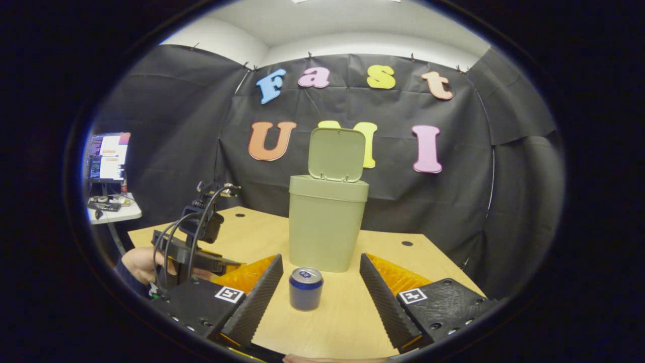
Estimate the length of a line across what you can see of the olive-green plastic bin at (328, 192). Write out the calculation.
Actual size ≈ 18.8 cm
Opposite edges: (289, 193), (364, 204)
Size in the image = sqrt((364 - 289)^2 + (204 - 193)^2) = 76 px
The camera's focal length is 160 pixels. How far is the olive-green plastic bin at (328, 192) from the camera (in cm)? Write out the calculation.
Depth = focal length * actual size / size in the image = 160 * 18.8 / 76 = 39.6 cm
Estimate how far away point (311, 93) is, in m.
0.908
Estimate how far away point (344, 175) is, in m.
0.558
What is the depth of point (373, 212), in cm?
82.8
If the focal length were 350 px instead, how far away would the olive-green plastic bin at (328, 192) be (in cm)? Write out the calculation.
Depth = focal length * actual size / size in the image = 350 * 18.8 / 76 = 86.6 cm
